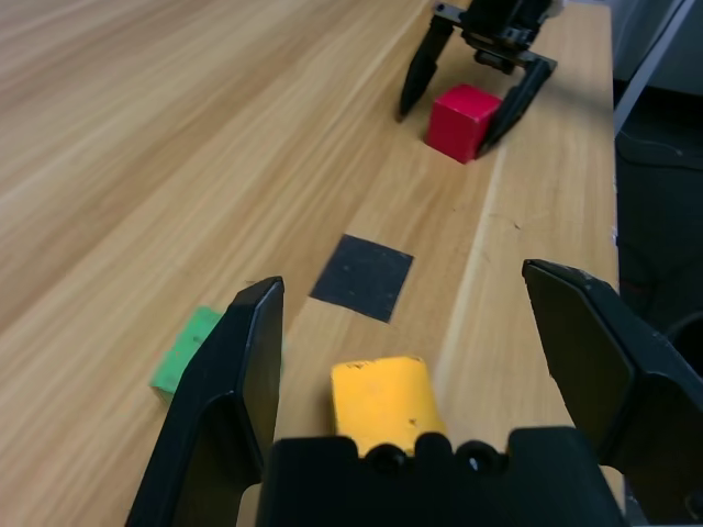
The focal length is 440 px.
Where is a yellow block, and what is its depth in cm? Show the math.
Pixel: (383, 401)
Edges: (333, 412), (435, 402)
Size in pixels = sqrt((435 - 333)^2 + (412 - 402)^2) = 102 px
Actual size: about 4.1 cm
Depth = focal length * actual size / size in pixels = 440 * 4.1 / 102 = 17.7 cm
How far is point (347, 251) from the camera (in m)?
0.27
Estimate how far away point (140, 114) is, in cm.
35.4
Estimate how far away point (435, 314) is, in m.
0.25
